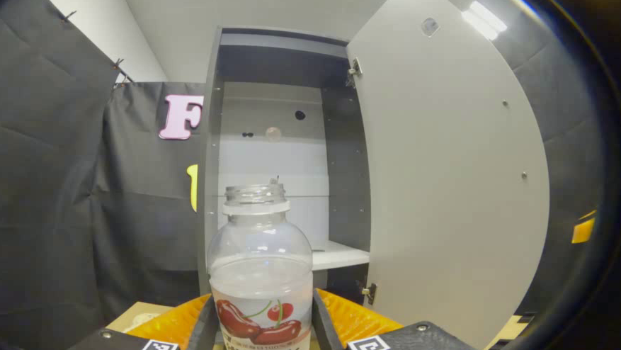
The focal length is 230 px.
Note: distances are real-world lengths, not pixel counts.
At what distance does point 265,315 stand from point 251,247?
4.0cm

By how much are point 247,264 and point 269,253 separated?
0.011m

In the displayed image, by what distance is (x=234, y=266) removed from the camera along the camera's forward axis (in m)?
0.091

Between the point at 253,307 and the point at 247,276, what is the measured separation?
0.018m

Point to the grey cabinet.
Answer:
(276,59)

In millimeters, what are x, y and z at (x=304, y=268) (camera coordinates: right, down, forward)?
(-1, 51, 102)

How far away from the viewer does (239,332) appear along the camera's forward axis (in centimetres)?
8.5

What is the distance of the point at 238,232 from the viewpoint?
9.7 cm

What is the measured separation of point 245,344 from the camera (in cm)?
8.4

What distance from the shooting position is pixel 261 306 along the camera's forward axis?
0.086 meters

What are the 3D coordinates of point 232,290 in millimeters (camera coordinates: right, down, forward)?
(-33, 61, 87)

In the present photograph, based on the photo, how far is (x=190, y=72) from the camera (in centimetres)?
108.9

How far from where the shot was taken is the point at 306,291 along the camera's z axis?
4.00 inches

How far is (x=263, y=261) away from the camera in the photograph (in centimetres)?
9.3

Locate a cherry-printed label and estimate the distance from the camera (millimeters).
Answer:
[262, 331], 85 millimeters
